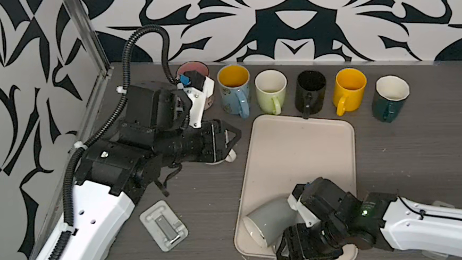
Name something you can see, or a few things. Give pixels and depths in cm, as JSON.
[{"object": "blue butterfly mug", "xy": [234, 84], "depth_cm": 103.6}, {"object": "black mug", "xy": [310, 87], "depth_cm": 108.8}, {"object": "dark green mug", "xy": [391, 95], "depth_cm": 105.5}, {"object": "yellow mug", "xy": [349, 87], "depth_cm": 105.3}]
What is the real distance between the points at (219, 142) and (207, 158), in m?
0.031
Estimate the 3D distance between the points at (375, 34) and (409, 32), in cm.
10.0
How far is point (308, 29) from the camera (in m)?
1.184
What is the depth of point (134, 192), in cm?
50.5
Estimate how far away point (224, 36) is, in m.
1.204
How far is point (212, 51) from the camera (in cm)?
123.8
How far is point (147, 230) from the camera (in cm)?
89.6
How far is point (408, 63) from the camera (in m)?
1.268
